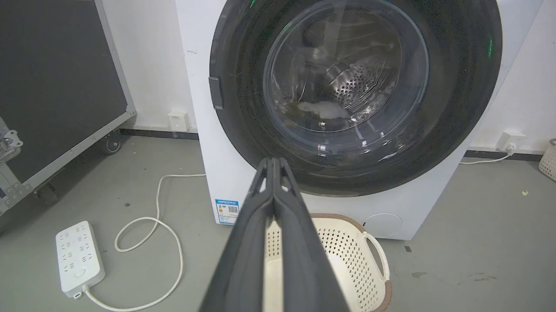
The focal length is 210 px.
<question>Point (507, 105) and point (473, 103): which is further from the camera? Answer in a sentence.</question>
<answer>Looking at point (507, 105) and point (473, 103), the one further back is point (507, 105).</answer>
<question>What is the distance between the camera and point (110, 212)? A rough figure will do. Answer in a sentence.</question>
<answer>From where the picture was taken, point (110, 212) is about 76 centimetres away.</answer>
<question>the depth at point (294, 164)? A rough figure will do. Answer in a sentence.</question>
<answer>Point (294, 164) sits 48 centimetres from the camera.</answer>
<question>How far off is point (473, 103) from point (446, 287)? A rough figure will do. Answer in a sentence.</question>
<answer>The segment joining point (446, 287) and point (473, 103) has a length of 51 centimetres.</answer>
